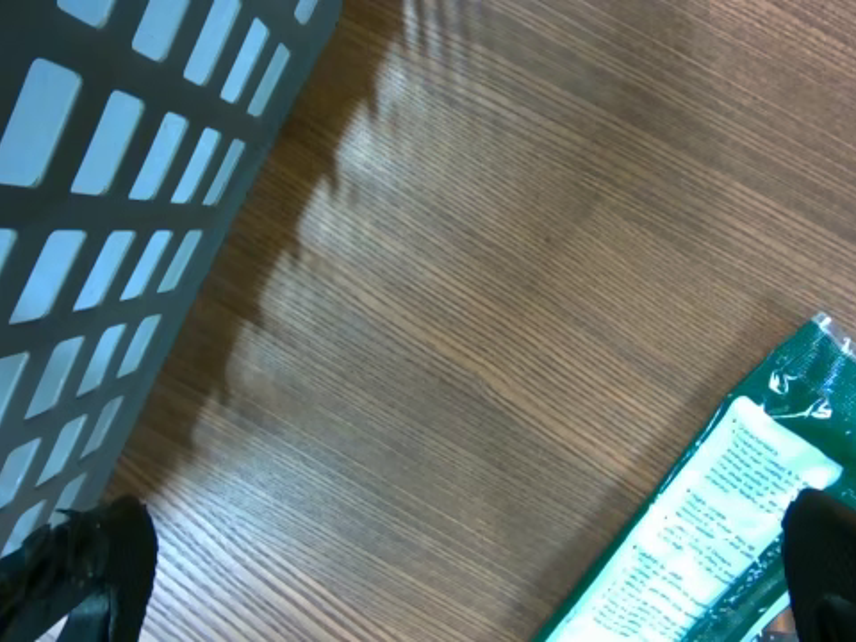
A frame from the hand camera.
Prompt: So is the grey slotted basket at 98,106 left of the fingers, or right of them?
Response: left

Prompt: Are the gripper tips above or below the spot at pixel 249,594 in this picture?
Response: above

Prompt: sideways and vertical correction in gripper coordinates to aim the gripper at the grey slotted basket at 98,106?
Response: 9.3 cm to the left, then 5.8 cm up

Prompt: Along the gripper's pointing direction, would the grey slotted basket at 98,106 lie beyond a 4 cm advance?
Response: yes

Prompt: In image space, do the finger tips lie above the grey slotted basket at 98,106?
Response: no

